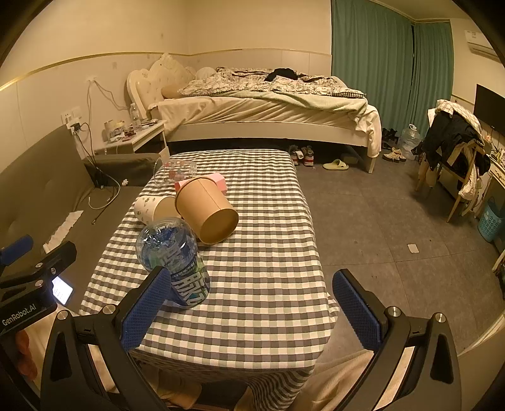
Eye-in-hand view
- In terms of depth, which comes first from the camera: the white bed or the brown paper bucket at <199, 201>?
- the brown paper bucket
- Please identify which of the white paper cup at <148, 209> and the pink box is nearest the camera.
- the white paper cup
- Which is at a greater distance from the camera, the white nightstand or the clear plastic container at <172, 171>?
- the white nightstand
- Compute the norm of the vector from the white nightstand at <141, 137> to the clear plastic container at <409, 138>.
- approx. 289.3 cm
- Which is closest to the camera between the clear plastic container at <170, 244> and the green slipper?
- the clear plastic container
